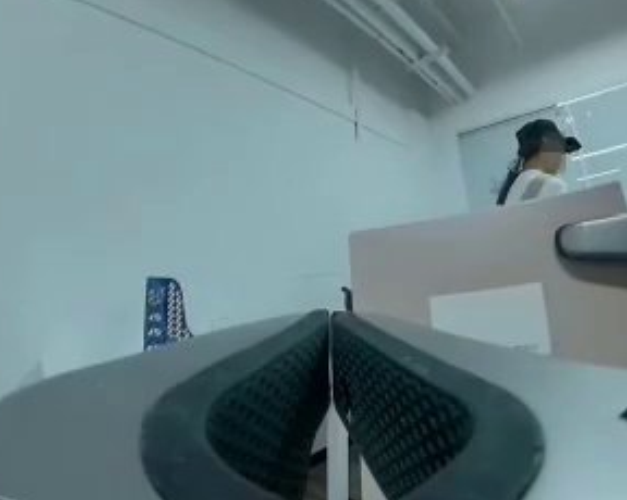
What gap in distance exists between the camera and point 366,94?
2.360 m

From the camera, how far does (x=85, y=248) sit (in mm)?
1070

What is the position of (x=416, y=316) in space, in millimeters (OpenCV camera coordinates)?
(86, 58, 277)

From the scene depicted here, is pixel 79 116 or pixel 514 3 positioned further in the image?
pixel 514 3

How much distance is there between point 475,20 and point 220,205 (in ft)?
10.810

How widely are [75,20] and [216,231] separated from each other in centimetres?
108.8

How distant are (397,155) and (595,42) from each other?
2195mm

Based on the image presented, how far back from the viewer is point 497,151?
2.767m

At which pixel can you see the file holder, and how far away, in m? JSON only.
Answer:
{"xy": [166, 309], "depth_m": 1.082}

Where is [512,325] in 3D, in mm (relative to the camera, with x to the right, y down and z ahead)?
(155, 66, 243)

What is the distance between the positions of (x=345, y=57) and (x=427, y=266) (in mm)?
2424

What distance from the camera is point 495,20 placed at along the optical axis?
2.542 meters

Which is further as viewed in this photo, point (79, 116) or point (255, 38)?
point (255, 38)

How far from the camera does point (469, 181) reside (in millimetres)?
2955

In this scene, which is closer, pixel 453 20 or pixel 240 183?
pixel 240 183

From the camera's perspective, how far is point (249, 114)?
157.1 centimetres

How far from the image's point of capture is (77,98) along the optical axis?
992mm

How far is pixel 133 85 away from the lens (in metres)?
1.143
